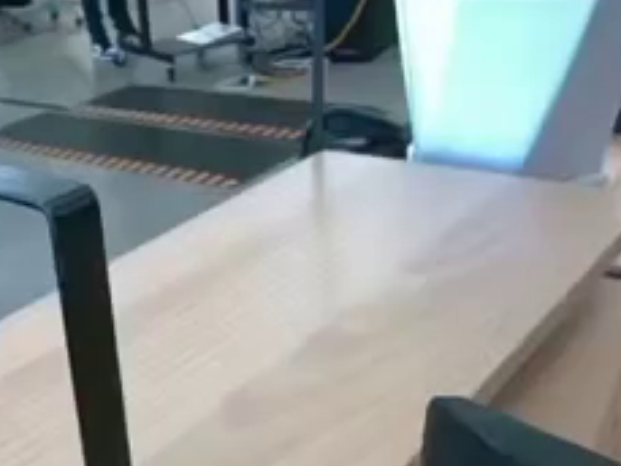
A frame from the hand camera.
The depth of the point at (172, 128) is 2817 millimetres.
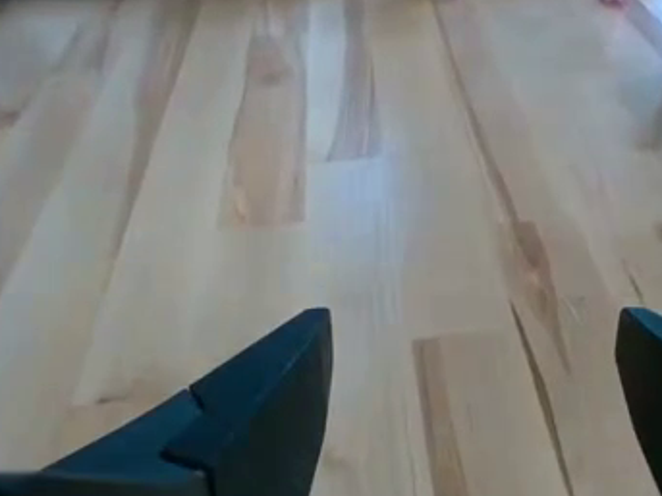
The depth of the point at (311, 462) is 93 millimetres.
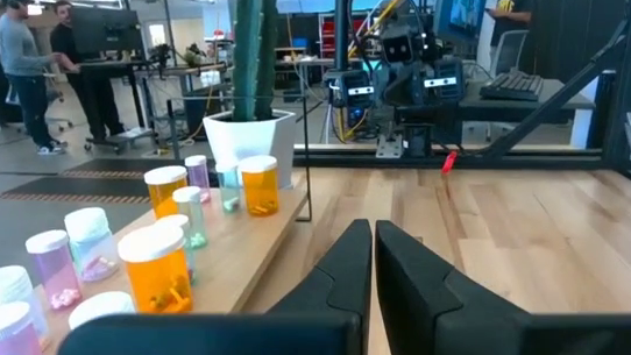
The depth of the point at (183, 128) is 3755 millimetres.
